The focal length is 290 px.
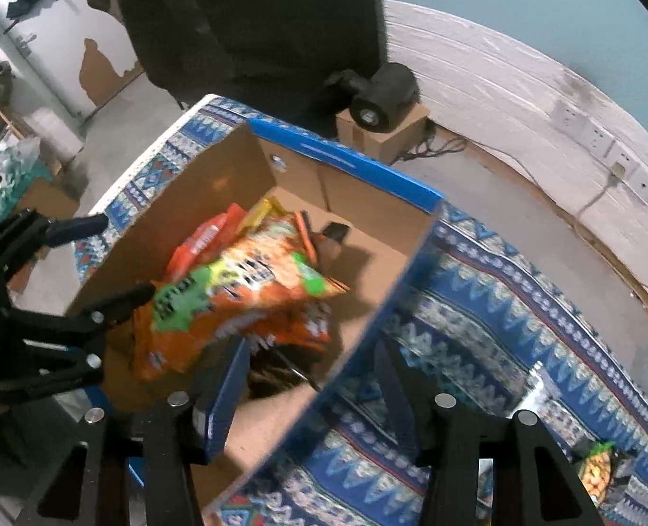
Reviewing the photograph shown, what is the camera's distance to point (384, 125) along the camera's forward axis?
27.37 inches

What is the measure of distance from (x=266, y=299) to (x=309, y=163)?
0.533ft

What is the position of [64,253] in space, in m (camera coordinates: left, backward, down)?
(1.169, -0.946, -0.053)

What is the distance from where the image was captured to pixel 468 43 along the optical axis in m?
0.501

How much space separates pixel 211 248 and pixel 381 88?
2.155ft

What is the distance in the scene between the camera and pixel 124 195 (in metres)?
0.422

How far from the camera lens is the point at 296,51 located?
530 mm

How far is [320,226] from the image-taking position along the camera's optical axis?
0.338 m

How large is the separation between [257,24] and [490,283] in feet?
1.918

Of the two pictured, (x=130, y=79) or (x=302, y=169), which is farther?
(x=130, y=79)

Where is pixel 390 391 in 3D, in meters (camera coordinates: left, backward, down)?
(-0.022, -0.089, 0.043)

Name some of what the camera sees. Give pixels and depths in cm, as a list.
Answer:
- orange-and-green snack bag (238, 287): 17.8 cm
- patterned cloth (513, 306): 24.4 cm

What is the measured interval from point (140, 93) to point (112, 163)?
0.699 meters

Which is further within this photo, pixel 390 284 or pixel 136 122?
pixel 136 122

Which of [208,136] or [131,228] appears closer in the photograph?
[131,228]

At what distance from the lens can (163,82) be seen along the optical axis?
1.815ft

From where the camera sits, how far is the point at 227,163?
0.982 ft

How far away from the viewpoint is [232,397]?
84mm
